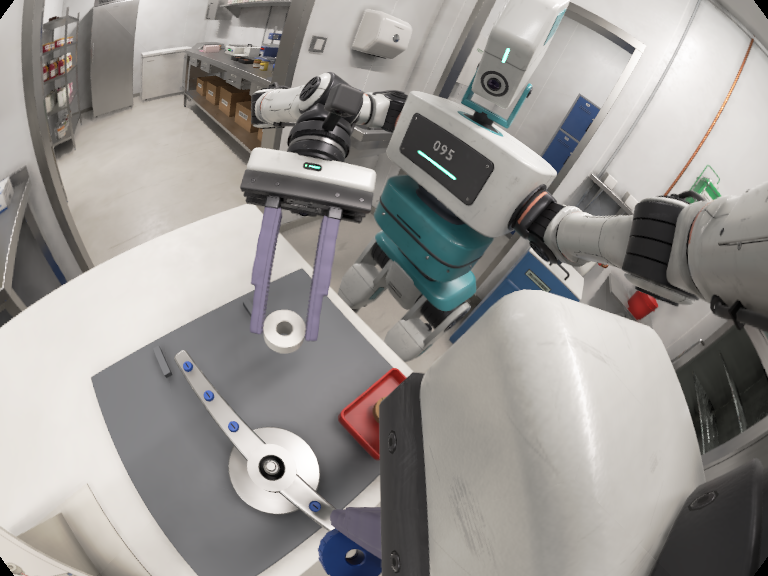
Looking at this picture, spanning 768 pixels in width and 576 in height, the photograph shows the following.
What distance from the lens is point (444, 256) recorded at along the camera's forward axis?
0.579 metres

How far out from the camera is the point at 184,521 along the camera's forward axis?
7.85 inches

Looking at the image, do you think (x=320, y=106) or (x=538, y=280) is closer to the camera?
(x=320, y=106)

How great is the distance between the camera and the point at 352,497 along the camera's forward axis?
0.991 feet

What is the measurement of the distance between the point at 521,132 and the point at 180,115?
4401mm

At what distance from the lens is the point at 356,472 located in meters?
0.327

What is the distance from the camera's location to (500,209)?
0.448 meters

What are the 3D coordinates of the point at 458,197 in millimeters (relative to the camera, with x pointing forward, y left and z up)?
(483, -135, 164)

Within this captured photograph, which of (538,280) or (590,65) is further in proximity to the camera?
(590,65)

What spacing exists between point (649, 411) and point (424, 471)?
0.033m

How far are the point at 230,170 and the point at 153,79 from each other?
3.314 m

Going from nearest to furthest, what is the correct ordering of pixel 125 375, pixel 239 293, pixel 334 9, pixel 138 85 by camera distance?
pixel 125 375 → pixel 239 293 → pixel 334 9 → pixel 138 85

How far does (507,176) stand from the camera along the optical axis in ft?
1.337

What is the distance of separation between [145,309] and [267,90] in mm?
463

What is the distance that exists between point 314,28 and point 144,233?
1643mm

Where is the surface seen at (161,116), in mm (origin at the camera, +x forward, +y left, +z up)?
(2495, 3040, 2343)

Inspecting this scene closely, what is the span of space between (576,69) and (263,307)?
3.623m

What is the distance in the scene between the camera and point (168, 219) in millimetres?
1566

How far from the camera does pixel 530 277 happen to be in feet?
3.950

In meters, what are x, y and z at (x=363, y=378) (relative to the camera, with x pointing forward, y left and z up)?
(0.425, 0.032, -0.141)

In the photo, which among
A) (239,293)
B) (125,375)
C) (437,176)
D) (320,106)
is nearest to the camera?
(320,106)

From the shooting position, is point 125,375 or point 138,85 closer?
point 125,375

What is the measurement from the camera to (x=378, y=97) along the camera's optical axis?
1.816ft
